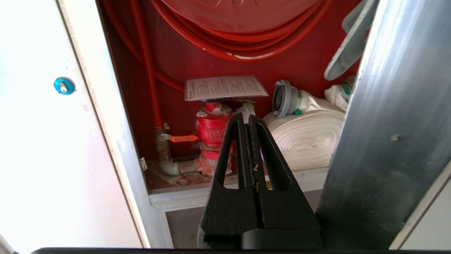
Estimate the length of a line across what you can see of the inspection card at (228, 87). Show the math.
Physical size: about 19.7 cm
Edges: (185, 90), (261, 85)
Size in the image = sqrt((261 - 185)^2 + (90 - 85)^2) = 76 px
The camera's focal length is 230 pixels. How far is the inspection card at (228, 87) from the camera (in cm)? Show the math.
Depth = focal length * physical size / size in the image = 230 * 19.7 / 76 = 59.6 cm
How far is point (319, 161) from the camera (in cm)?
71.6
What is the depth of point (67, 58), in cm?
62.2
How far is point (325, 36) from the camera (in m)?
0.65
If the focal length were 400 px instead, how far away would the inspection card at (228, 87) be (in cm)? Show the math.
Depth = focal length * physical size / size in the image = 400 * 19.7 / 76 = 103.7 cm
